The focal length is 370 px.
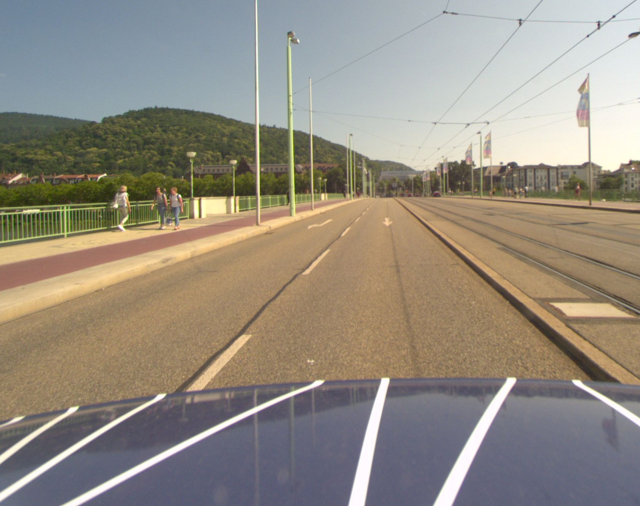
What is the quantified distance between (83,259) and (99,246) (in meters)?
2.50

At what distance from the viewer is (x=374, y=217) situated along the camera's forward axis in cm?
2229

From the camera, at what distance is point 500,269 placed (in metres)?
6.81

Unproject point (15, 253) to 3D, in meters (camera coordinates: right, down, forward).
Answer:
(-7.78, -0.13, 11.50)

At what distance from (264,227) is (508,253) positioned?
35.8 feet

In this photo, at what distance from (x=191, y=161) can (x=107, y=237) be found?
7.37m

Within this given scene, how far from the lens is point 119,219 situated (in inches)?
595

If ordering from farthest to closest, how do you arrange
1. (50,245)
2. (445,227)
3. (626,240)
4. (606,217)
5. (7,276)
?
(606,217)
(445,227)
(50,245)
(626,240)
(7,276)

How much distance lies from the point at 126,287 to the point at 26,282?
1646 mm

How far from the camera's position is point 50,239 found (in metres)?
13.0

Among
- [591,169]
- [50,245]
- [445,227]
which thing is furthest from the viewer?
[591,169]

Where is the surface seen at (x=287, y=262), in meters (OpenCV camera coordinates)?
(-0.69, 0.19, 9.55)

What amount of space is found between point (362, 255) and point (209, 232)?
25.3ft

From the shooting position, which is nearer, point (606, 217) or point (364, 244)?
point (364, 244)

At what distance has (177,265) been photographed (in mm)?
9665

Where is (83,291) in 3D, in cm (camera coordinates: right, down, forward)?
(-376, 55, 711)

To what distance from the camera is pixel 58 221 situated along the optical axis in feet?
43.3

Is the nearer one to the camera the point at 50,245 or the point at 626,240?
the point at 626,240

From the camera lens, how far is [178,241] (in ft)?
43.1

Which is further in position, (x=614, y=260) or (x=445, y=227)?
(x=445, y=227)

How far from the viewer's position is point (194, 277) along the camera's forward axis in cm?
846

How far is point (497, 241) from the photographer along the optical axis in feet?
33.5

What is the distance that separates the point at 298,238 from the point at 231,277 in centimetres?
603
